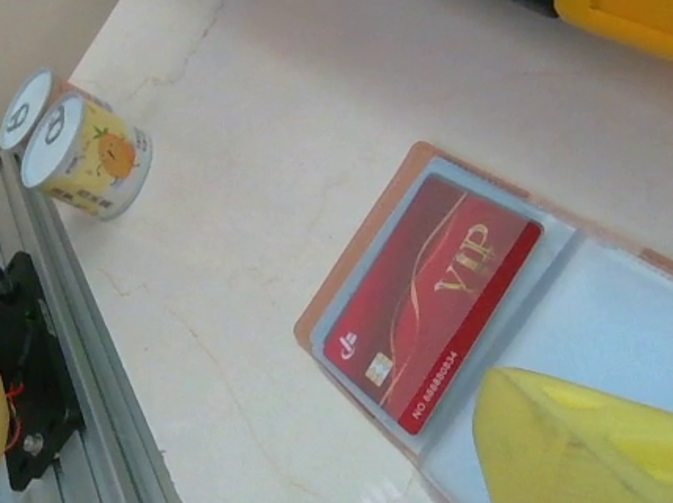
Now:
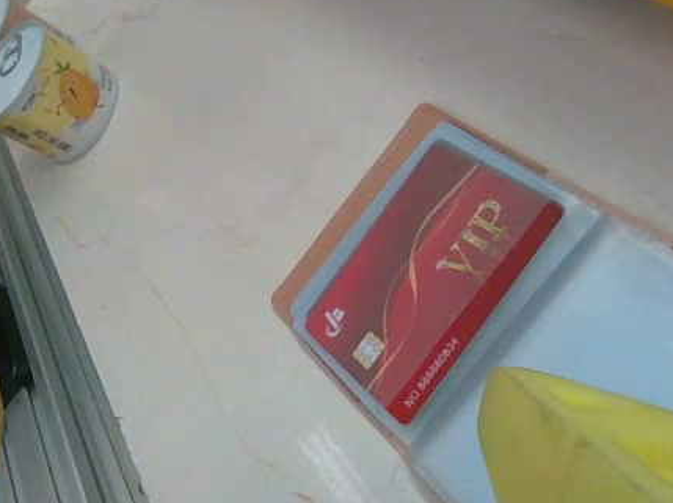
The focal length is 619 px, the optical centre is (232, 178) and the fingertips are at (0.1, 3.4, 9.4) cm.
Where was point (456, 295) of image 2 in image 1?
[453, 312]
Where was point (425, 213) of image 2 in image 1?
[423, 240]
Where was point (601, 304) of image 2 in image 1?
[580, 311]
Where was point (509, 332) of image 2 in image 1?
[500, 343]
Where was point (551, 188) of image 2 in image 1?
[531, 210]
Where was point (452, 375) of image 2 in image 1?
[453, 385]
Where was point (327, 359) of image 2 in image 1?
[343, 380]
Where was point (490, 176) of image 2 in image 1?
[477, 202]
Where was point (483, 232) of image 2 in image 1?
[474, 254]
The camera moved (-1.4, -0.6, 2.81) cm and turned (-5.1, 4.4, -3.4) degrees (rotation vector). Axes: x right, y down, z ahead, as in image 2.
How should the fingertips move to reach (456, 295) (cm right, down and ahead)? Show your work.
Same point in image 1: (453, 312)
Lens distortion: small
Corrected for the turn = (453, 312) rotated by (5.1, -4.4, 3.4) degrees = (391, 264)
Parallax in x = 391 - 456 = -65 px
Pixels from centre = 391 - 232 = 159 px
Depth = (focal length * move right - pixels from centre * move ahead) / parallax = (619 * (-1.4) - 159 * 2.81) / (-65) = (-866.6 - 446.79) / (-65) = -1313.39 / (-65) = 20.2 cm
Right of the camera = (x - centre x) * depth / focal length = (456 - 232) * 20.2 / 619 = 7.3 cm
Down from the camera = (y - centre y) * depth / focal length = (295 - 178) * 20.2 / 619 = 3.8 cm
From the fingertips = (right, down, depth) - fingertips = (7.3, 3.8, 20.2) - (0.1, 3.4, 9.4) = (7.2, 0.4, 10.8) cm
Between the fingers? no
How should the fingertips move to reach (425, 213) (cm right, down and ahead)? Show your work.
Same point in image 1: (423, 240)
Lens distortion: small
Corrected for the turn = (423, 240) rotated by (5.1, -4.4, 3.4) degrees = (369, 194)
Parallax in x = 369 - 425 = -56 px
Pixels from centre = 369 - 232 = 137 px
Depth = (focal length * move right - pixels from centre * move ahead) / parallax = (619 * (-1.4) - 137 * 2.81) / (-56) = (-866.6 - 384.97) / (-56) = -1251.57 / (-56) = 22.3 cm
Right of the camera = (x - centre x) * depth / focal length = (425 - 232) * 22.3 / 619 = 7.0 cm
Down from the camera = (y - centre y) * depth / focal length = (213 - 178) * 22.3 / 619 = 1.3 cm
From the fingertips = (right, down, depth) - fingertips = (7.0, 1.3, 22.3) - (0.1, 3.4, 9.4) = (6.9, -2.1, 12.9) cm
Between the fingers? no
